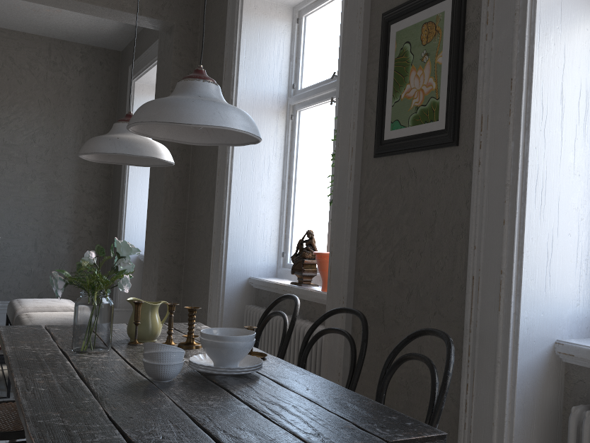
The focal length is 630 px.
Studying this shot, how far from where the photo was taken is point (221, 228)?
4.16 metres

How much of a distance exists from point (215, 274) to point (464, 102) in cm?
245

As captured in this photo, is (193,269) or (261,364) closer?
(261,364)

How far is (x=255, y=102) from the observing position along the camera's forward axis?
4.21 metres

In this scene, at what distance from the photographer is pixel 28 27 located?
707 centimetres

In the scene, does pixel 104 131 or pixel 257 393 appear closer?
pixel 257 393

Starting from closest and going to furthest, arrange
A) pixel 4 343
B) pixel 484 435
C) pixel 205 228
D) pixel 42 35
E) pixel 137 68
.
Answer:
pixel 484 435
pixel 4 343
pixel 205 228
pixel 137 68
pixel 42 35

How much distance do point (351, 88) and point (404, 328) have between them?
1.11 metres

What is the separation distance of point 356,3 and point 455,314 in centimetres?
150

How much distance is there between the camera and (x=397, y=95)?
253cm

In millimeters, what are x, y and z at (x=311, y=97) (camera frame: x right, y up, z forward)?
(108, 795, 4019)

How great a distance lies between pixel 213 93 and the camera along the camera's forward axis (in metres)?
1.77

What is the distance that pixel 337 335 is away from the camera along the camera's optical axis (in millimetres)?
2778

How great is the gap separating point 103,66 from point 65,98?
1.97 ft

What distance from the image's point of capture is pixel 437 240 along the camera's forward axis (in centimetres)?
225

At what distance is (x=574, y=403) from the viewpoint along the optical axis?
193 centimetres

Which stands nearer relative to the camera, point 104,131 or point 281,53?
point 281,53

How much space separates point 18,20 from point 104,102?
4.08 feet

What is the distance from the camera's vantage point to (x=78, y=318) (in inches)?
88.2

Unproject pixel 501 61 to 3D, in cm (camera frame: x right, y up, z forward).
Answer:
(67, 52, 199)

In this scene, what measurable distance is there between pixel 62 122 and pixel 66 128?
8 cm

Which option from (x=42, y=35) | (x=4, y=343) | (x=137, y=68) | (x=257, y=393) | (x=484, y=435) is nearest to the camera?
(x=257, y=393)

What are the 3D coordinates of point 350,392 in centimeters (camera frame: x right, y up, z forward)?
(17, -51, 187)
